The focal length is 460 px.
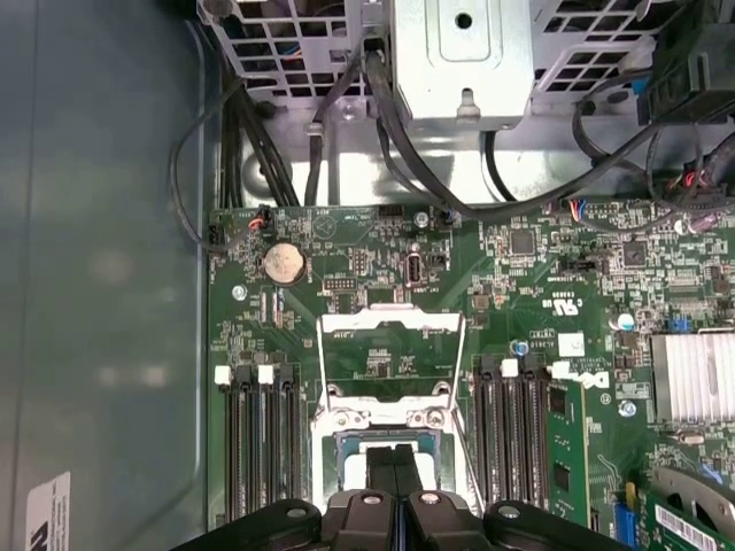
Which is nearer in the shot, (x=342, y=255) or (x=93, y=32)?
(x=93, y=32)

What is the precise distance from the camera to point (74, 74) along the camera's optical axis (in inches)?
5.35

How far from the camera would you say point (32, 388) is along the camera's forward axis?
11.5cm

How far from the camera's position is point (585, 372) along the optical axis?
0.229 metres

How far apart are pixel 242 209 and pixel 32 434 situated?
0.148m

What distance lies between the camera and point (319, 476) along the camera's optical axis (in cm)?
22.4

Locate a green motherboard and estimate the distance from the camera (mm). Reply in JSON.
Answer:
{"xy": [540, 288], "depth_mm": 233}

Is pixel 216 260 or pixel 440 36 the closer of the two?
pixel 440 36

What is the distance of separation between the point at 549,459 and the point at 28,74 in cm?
24.6

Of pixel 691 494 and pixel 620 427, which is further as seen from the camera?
pixel 620 427

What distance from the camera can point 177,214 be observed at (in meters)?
0.200

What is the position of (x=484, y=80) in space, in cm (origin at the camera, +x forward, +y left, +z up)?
(15.8, -4.1, 6.9)

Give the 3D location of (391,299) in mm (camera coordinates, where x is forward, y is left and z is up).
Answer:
(233, -13, -10)

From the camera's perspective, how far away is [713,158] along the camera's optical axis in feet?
0.730

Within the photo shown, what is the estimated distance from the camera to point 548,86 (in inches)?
9.52

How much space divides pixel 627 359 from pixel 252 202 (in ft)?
0.704

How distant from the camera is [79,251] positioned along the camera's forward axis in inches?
5.35

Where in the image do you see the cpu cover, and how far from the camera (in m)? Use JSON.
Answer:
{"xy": [391, 316], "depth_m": 0.231}

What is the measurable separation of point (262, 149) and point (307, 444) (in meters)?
0.157
